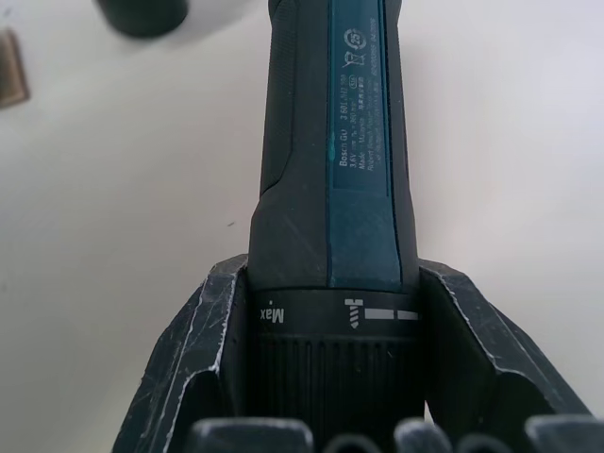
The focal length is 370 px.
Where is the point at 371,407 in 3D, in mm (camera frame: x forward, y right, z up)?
(68, 12, -34)

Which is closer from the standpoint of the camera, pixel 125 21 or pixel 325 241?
pixel 325 241

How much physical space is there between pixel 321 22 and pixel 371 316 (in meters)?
0.071

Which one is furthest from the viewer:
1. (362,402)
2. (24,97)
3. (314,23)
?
(24,97)

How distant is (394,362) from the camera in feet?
0.230

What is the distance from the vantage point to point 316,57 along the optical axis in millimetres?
88

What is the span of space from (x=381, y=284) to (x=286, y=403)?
29 millimetres

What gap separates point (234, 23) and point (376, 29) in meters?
0.140

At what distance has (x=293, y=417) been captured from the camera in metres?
0.068

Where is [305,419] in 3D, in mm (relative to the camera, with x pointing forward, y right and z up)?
(68, 0, -36)

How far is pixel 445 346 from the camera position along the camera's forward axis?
0.232 feet

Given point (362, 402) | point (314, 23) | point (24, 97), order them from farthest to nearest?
point (24, 97) > point (314, 23) > point (362, 402)

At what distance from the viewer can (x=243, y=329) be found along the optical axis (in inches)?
2.91

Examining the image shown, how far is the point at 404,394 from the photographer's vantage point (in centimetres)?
7.1

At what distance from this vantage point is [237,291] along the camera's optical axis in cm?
7.5

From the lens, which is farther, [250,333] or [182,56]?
[182,56]

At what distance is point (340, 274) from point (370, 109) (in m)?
0.039

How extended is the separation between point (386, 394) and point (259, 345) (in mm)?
26

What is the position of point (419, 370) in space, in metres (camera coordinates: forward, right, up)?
(0.074, 0.023, -0.030)

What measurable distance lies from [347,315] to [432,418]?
30 mm

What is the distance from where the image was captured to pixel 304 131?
3.26 inches

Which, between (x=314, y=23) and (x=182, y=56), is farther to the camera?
(x=182, y=56)

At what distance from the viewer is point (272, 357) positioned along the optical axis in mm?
72
